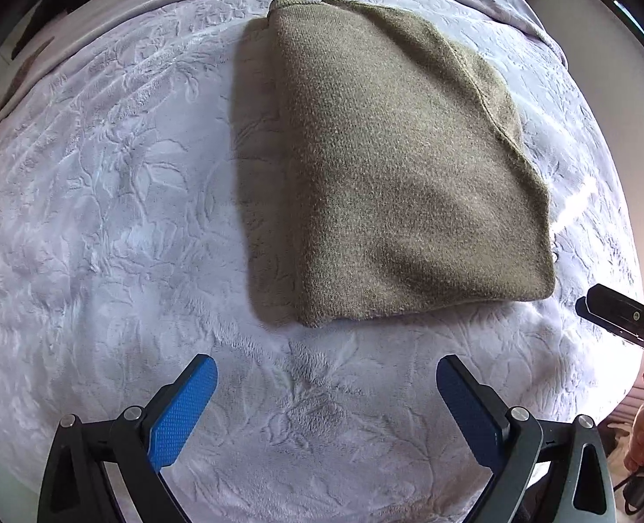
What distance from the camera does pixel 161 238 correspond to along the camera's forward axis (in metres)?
0.246

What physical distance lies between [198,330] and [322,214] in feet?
0.515

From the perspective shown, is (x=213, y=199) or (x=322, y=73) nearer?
(x=322, y=73)

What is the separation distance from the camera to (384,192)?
8.27 inches

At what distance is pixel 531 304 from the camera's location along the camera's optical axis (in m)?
0.263

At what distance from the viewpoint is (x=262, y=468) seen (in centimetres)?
19.2

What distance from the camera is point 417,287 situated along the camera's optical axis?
222 millimetres

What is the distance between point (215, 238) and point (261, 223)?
0.048m

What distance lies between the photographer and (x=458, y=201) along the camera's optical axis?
220mm

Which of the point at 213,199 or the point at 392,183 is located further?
the point at 213,199

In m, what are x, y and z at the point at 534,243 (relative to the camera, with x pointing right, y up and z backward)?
(0.239, 0.025, -0.232)

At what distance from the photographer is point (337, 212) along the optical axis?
20.6 cm

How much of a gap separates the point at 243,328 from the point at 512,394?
0.311 metres

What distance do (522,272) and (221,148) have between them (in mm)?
354

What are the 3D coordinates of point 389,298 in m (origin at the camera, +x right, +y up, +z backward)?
(0.058, -0.031, -0.220)

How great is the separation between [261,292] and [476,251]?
0.206 m

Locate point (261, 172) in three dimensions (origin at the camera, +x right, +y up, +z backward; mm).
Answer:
(-62, 93, -263)

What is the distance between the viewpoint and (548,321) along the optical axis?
0.857ft

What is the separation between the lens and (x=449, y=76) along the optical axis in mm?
229

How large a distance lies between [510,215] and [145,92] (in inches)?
19.49

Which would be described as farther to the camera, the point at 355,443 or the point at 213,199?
the point at 213,199
